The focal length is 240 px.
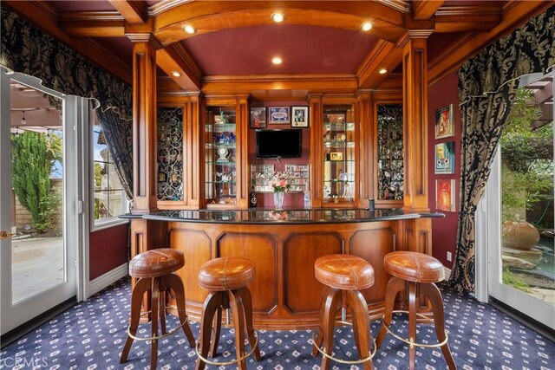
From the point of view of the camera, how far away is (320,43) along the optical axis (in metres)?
2.71

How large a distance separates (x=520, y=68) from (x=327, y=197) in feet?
8.50

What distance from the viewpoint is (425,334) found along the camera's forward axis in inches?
81.4

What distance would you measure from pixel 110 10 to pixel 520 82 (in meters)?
4.01

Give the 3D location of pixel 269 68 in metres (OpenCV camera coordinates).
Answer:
(-0.12, -1.64, 3.35)

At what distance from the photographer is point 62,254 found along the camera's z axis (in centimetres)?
269

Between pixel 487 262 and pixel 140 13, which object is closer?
pixel 140 13

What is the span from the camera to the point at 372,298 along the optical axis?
2291 mm

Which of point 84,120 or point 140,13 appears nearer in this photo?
point 140,13

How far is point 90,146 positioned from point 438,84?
4.65 meters

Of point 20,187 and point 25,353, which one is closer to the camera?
point 25,353

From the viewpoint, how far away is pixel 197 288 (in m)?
2.30

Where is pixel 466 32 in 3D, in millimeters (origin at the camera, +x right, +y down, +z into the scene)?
(2002, -1613, 2508)

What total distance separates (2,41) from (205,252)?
2.34 m

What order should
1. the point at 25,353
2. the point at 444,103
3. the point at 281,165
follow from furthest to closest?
the point at 281,165, the point at 444,103, the point at 25,353

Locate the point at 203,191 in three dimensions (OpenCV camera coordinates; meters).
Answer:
(-1.21, 0.10, 3.87)

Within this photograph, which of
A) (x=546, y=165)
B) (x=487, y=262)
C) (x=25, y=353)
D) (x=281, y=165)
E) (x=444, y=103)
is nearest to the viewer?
(x=25, y=353)

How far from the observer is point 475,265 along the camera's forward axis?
2.70m

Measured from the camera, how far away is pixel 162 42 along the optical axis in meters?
2.39

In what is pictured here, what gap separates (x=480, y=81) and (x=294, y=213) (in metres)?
2.44

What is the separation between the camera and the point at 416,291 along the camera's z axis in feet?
5.63

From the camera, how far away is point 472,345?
6.34ft

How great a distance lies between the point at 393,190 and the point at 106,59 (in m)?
4.32
